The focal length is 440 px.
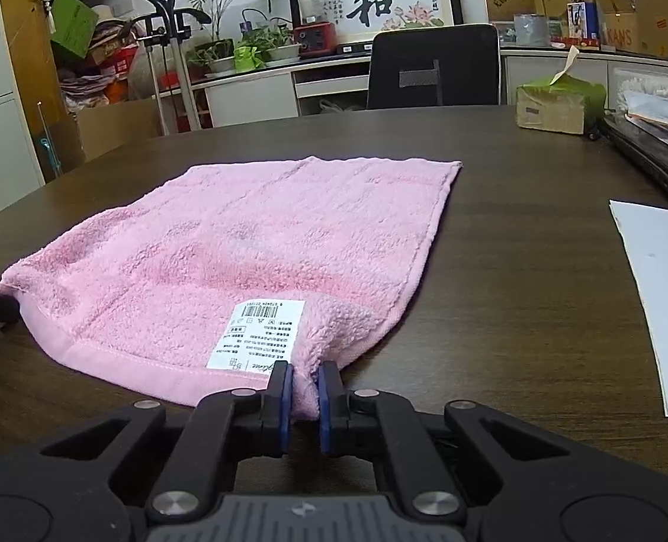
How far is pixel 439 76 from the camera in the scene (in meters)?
1.21

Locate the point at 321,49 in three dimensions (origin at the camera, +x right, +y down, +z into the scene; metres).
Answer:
(-0.047, -1.044, 1.900)

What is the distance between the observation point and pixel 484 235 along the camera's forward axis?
0.909 feet

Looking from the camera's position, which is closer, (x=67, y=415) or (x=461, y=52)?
(x=67, y=415)

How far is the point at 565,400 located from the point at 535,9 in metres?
2.27

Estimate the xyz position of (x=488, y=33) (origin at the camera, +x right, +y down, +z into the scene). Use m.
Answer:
(0.442, -0.663, 1.053)

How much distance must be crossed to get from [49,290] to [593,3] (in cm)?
203.9

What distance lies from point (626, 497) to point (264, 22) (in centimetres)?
245.6

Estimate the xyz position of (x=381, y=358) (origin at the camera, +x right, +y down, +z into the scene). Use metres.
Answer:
(0.021, 0.038, 0.189)

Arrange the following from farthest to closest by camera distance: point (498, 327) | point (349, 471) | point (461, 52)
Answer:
point (461, 52) > point (498, 327) > point (349, 471)

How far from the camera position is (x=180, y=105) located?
182.6 centimetres

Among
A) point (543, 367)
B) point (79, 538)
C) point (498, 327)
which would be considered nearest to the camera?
point (79, 538)

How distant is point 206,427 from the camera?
0.08 metres

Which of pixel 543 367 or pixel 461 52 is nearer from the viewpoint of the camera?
pixel 543 367

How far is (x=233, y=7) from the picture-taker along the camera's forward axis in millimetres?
2019

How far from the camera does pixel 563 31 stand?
5.424 ft

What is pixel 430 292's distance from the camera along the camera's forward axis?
0.751 ft

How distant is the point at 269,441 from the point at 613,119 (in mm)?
540

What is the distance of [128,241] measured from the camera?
0.34 meters

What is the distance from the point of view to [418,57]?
122.6 cm

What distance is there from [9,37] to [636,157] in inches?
90.89

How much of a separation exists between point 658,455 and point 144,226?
389 millimetres

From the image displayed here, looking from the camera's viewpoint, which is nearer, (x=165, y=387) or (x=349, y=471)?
(x=349, y=471)
